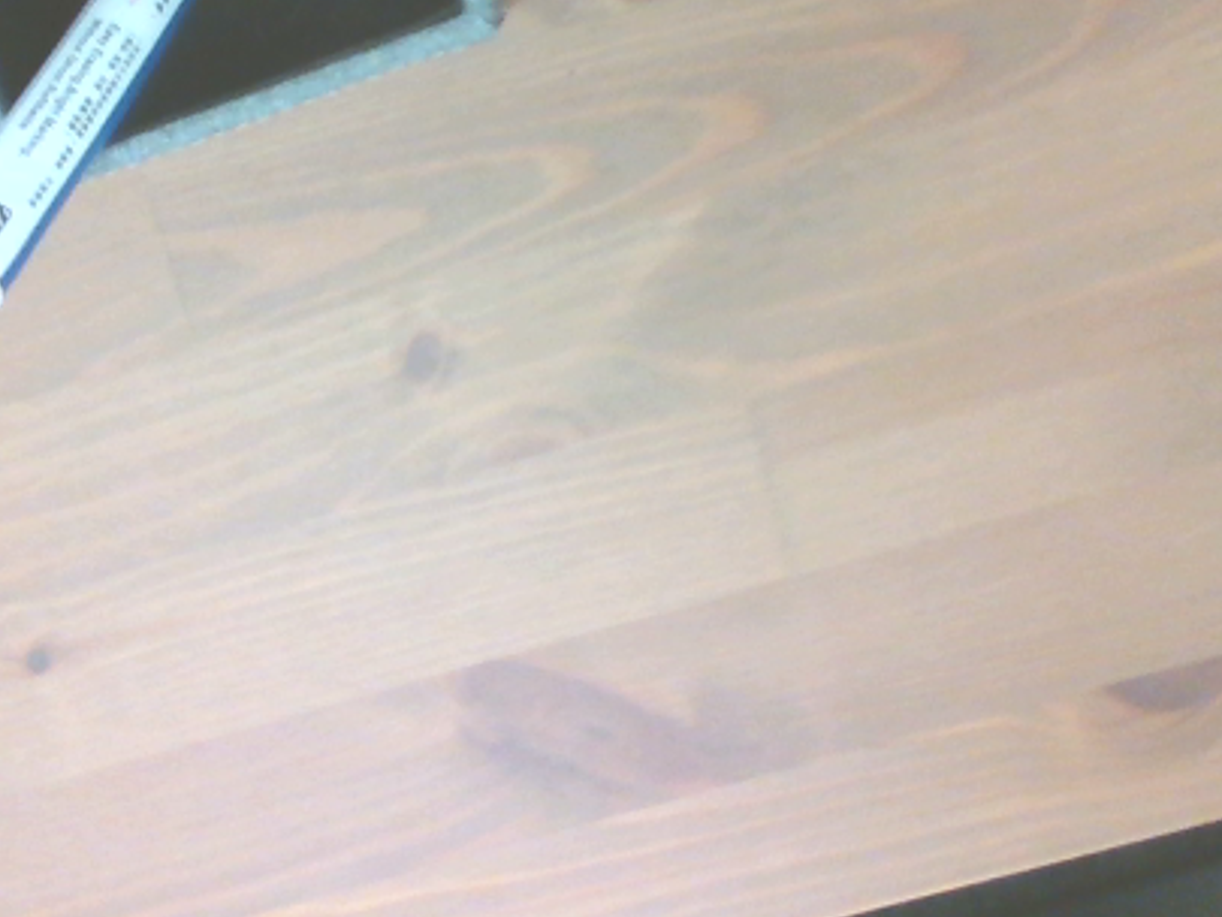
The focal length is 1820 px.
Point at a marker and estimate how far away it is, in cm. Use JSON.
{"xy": [22, 179], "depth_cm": 28.9}
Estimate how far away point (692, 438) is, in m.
0.413
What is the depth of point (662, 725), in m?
0.426
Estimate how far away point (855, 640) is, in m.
0.422
